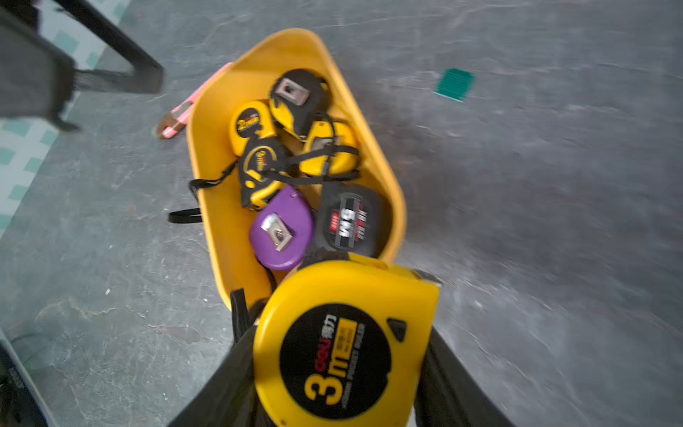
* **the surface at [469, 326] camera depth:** 19 cm
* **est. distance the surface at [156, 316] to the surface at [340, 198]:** 27 cm
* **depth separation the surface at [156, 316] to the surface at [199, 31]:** 11 cm
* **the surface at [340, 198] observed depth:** 21 cm
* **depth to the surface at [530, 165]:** 21 cm
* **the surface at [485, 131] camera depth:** 22 cm
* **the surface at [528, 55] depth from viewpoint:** 23 cm
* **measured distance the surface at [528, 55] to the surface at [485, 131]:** 8 cm
